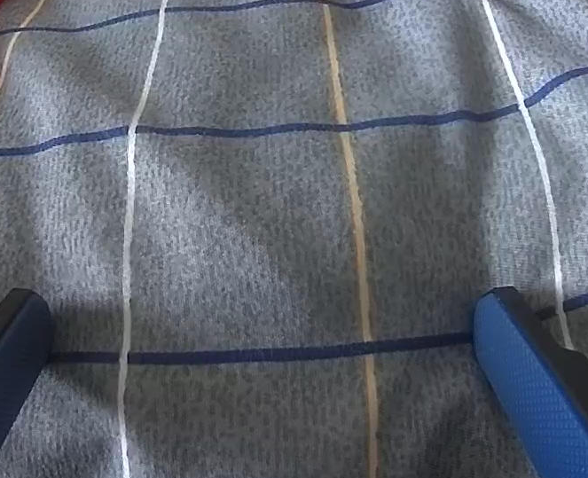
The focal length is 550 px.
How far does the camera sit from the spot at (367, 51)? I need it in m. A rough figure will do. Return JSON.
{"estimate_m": 0.14}
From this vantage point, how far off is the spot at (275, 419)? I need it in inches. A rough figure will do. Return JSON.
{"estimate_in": 4}
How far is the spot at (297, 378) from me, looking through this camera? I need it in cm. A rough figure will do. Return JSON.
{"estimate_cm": 10}
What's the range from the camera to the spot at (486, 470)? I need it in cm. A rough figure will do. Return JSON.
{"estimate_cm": 10}
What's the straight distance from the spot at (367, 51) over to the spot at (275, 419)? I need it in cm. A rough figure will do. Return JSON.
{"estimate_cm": 10}
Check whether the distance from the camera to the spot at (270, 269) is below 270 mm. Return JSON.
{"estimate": true}
